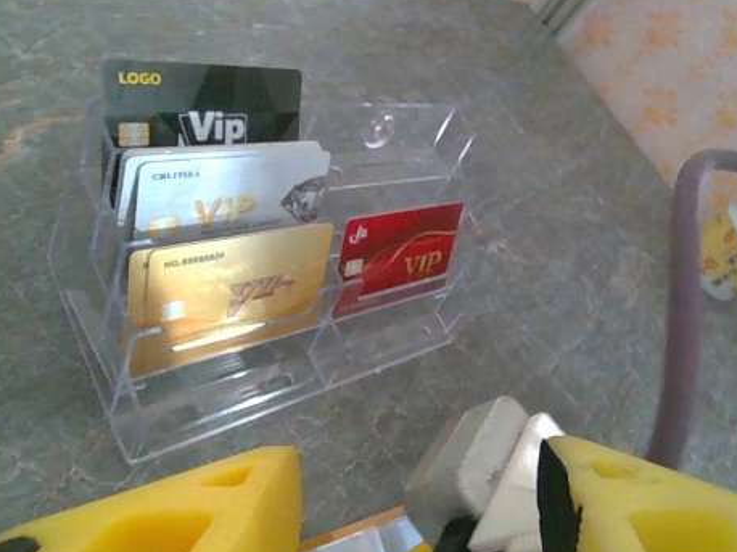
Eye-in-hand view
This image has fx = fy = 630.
The spot at (34, 166) vs the black card near (203, 108): how much deeper into the scene is the first?
A: 13.2 centimeters B: 6.5 centimeters
B
please estimate depth for the red card near (396, 250)
A: 32.7 centimeters B: 10.2 centimeters C: 22.2 centimeters D: 15.1 centimeters
A
Based on this photo, what's the distance between the black card near (203, 108) and the spot at (670, 525)?
A: 86.3 centimeters B: 44.1 centimeters C: 22.5 centimeters D: 168.9 centimeters
C
What is the depth value of the spot at (419, 256)?
A: 34.2 centimeters B: 15.5 centimeters
A
how far apart the spot at (174, 243) and the red card near (396, 250)
A: 12.2 centimeters B: 8.6 centimeters
A
Where along the depth axis is the spot at (240, 313), counting from the camera?
A: 43.6 centimeters B: 27.3 centimeters
B
what is distance between the spot at (240, 313) and the spot at (335, 261)
A: 0.7 centimeters B: 1.4 centimeters C: 2.7 centimeters D: 5.4 centimeters
D
Could you tell me how far apart the spot at (419, 256) and the spot at (34, 166) really are?
A: 10.3 centimeters B: 19.6 centimeters
B
